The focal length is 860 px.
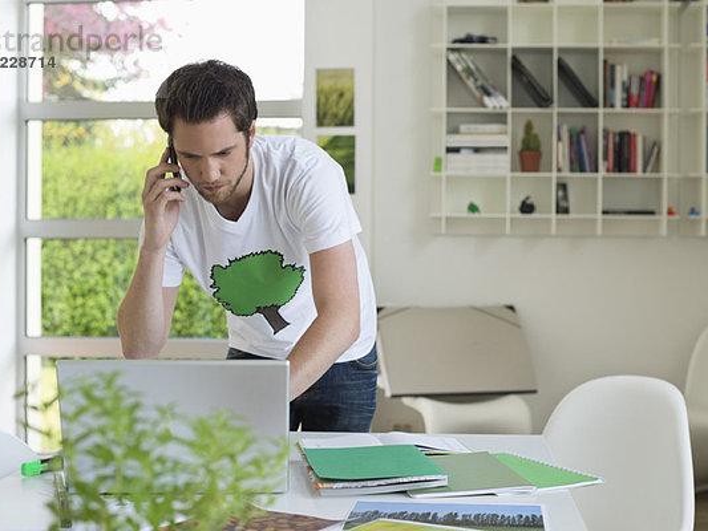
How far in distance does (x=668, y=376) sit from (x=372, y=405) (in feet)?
8.39

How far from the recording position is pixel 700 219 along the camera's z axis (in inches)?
160

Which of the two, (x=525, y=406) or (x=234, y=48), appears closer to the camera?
(x=525, y=406)

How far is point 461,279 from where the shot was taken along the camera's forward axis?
4232 millimetres

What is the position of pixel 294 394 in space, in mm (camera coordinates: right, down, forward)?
(-109, 237, 1575)

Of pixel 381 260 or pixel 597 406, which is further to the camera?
pixel 381 260

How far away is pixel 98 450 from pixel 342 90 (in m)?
3.67

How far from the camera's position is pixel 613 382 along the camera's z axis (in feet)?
6.71

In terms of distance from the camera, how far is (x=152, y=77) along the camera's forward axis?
4.46 metres

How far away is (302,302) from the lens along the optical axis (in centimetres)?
204

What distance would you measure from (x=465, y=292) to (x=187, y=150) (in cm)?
263

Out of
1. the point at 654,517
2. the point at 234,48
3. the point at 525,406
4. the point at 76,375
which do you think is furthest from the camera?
the point at 234,48

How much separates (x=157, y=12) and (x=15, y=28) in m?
0.72

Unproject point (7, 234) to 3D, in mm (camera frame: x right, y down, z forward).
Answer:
(-1760, -158, 4387)

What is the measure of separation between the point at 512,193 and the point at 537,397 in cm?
102

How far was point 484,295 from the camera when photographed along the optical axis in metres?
4.23

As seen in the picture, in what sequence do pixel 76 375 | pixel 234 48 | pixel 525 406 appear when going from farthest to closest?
pixel 234 48 > pixel 525 406 > pixel 76 375

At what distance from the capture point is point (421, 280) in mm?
4246

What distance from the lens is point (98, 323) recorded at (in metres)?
4.46

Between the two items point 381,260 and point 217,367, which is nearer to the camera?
point 217,367

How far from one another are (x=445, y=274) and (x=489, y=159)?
0.60 m

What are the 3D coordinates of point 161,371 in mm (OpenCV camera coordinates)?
(-287, 158, 1287)

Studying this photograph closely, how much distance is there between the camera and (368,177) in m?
4.20
